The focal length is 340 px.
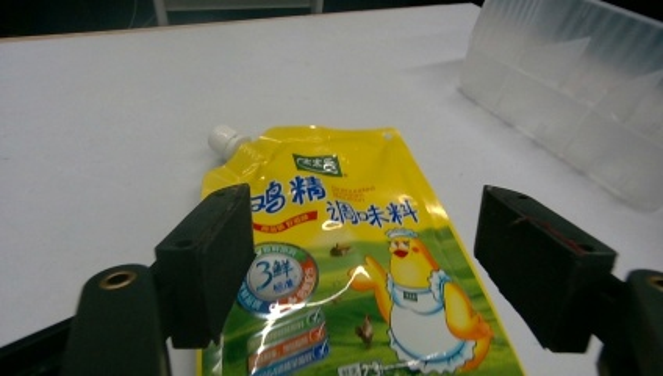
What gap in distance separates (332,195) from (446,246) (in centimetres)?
7.5

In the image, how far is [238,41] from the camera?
1.257ft

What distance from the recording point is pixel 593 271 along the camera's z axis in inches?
2.59

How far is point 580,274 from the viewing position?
0.066 meters

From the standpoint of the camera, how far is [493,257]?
9.2 centimetres

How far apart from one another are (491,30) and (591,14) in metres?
0.082

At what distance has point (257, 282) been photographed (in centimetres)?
16.3

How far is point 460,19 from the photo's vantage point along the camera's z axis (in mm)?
542

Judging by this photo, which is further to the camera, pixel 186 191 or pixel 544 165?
pixel 544 165

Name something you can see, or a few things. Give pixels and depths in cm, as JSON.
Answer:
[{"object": "pouch", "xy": [352, 259], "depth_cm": 17.6}]

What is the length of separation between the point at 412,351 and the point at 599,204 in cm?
22.1

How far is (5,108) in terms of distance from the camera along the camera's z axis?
0.837ft

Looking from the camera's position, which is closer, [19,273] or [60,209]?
[19,273]

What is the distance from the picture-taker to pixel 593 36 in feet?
0.933

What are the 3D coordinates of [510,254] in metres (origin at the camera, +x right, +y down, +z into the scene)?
(0.045, 0.017, 0.085)

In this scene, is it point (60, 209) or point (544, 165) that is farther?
point (544, 165)

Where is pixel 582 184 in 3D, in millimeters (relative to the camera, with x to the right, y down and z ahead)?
(210, -4, 282)

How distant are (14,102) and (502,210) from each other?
1.132ft
